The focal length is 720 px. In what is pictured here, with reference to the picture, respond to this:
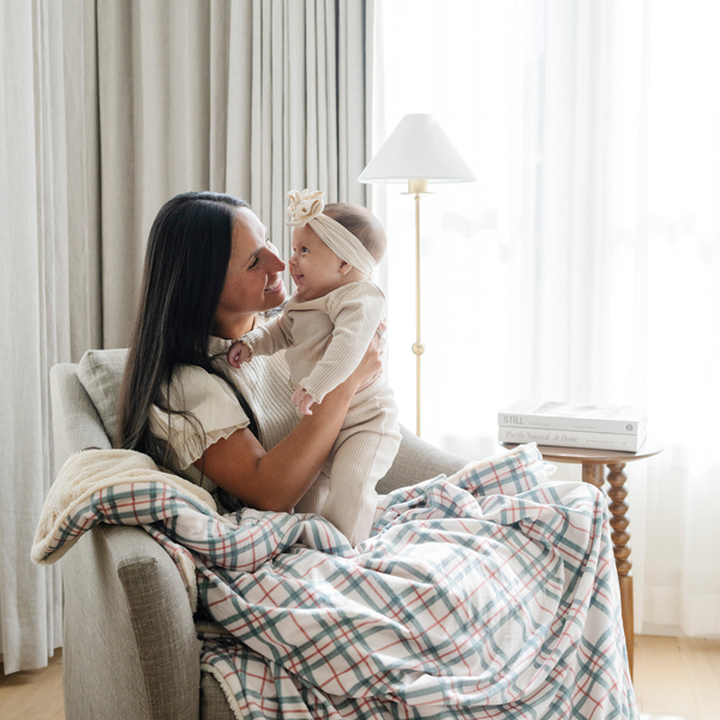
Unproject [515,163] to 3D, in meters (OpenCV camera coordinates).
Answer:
(0.49, -0.62, 2.26)

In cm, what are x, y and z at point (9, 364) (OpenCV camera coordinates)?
(-94, 1, 193)

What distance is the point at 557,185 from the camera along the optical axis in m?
2.25

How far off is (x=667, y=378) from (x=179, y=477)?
1623 mm

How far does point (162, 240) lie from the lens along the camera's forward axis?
4.31ft

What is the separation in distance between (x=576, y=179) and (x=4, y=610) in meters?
2.07

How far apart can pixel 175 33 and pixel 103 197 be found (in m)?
0.58

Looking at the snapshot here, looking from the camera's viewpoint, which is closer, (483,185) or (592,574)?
(592,574)

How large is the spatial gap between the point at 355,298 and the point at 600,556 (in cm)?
63

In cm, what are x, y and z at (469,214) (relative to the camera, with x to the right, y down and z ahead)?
(35, -47, 231)

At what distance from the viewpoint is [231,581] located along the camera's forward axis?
3.49 ft

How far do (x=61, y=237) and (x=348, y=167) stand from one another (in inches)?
35.4

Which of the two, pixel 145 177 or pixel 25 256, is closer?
pixel 25 256

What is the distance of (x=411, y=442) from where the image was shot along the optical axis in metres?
1.72

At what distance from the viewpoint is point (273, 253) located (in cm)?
144

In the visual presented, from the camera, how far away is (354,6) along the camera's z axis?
223 centimetres

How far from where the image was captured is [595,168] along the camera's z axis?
2209 mm

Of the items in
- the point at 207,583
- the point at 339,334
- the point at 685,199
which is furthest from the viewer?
the point at 685,199

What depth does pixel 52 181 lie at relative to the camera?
6.80 feet

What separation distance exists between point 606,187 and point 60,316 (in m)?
1.70

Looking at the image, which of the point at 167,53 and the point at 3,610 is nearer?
the point at 3,610

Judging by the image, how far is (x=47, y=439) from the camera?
6.82 feet

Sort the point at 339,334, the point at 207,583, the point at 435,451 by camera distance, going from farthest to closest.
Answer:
the point at 435,451, the point at 339,334, the point at 207,583
